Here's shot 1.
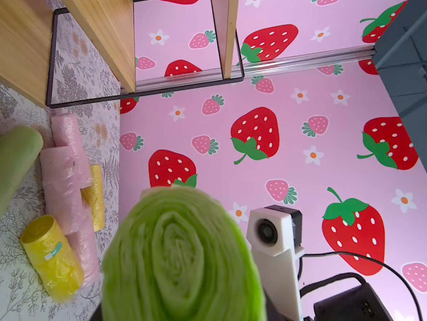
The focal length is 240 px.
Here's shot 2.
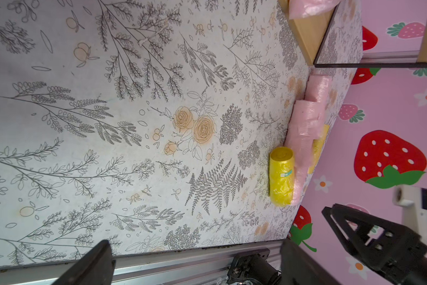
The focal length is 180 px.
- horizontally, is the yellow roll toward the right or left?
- right
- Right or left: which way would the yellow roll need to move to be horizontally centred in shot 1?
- right
